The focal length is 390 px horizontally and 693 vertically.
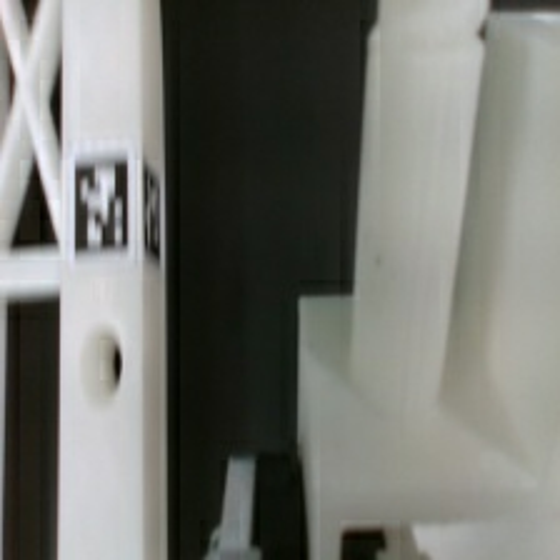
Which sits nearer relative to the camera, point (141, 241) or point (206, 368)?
point (141, 241)

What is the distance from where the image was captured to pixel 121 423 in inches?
5.59

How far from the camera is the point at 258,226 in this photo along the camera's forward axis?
0.178 m

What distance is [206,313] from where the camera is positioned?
17.5cm

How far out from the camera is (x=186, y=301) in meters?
0.175

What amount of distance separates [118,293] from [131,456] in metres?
0.033

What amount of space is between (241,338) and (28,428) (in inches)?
3.69

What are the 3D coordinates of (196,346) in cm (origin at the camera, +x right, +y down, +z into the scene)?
(-3.9, 1.8, 17.4)

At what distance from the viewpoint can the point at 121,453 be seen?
0.141 m

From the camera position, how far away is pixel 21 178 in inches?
6.54

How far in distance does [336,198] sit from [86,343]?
4.21 inches

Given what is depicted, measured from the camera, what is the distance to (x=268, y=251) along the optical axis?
0.177 metres

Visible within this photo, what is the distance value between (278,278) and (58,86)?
109 mm

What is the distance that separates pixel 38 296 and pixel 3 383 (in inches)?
1.01

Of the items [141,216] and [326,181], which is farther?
[326,181]

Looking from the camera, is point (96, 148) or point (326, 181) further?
point (326, 181)

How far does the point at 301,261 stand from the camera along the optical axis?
17.7 centimetres

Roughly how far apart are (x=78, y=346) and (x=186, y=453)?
0.051 meters

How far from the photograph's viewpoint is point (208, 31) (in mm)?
182

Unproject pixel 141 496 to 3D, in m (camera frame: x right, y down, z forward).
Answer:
(-0.051, 0.044, 0.140)

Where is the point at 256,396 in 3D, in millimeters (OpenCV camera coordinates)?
(-12, 30, 173)
